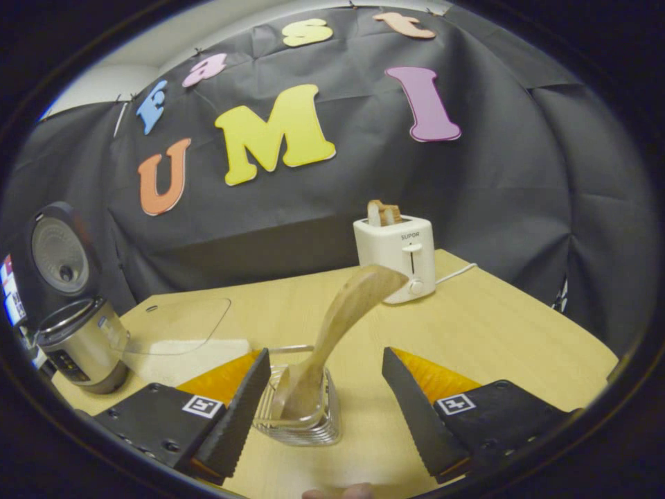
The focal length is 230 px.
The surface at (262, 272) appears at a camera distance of 27.7 inches.
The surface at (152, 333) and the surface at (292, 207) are 21.8 inches apart.
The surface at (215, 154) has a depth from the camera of 24.4 inches.
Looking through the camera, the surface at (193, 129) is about 24.2 inches away.
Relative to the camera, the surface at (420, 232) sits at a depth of 15.6 inches.
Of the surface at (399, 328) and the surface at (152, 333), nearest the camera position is the surface at (399, 328).
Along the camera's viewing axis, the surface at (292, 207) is 24.7 inches out.
